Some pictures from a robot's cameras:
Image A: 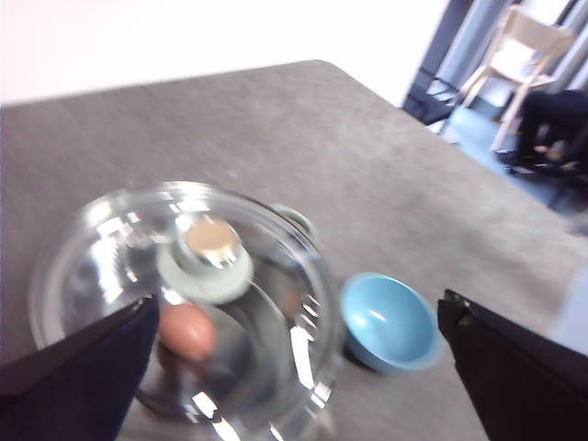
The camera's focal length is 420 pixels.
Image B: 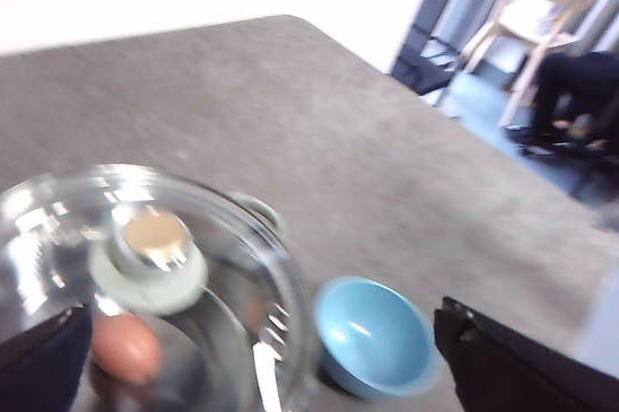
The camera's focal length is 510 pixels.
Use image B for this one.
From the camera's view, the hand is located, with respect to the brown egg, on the right.
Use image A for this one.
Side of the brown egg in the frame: left.
